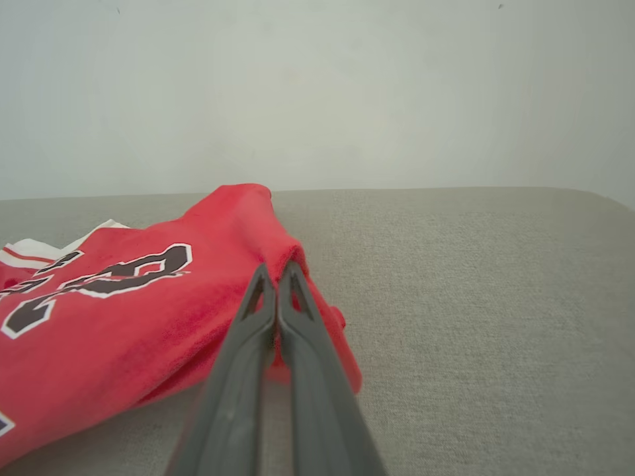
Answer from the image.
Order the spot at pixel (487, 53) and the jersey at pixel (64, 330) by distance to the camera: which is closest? It's the jersey at pixel (64, 330).
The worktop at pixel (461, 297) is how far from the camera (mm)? Around 239 mm.
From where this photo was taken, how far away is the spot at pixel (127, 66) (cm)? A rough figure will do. Roughly 54 cm.
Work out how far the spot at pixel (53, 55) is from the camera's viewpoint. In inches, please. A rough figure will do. About 21 in from the camera.
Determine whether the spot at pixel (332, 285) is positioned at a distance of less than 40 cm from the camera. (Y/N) Y
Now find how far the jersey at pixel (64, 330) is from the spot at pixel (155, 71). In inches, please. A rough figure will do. That's roughly 21 in.
